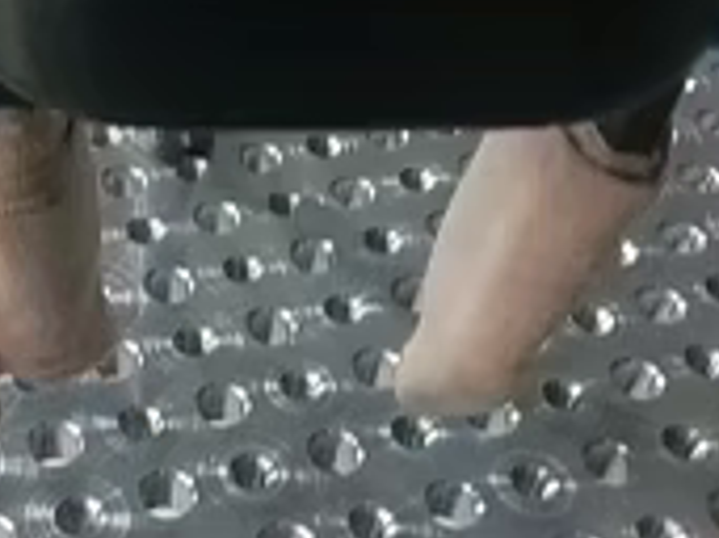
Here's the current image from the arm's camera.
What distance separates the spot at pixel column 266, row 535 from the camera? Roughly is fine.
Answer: 195 mm
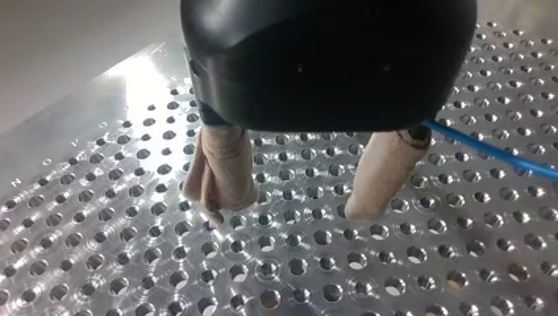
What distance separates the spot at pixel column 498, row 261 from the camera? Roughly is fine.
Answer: 186 mm
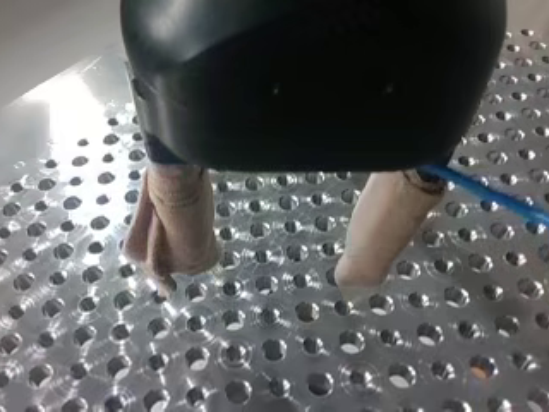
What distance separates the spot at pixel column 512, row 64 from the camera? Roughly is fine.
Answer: 297 mm
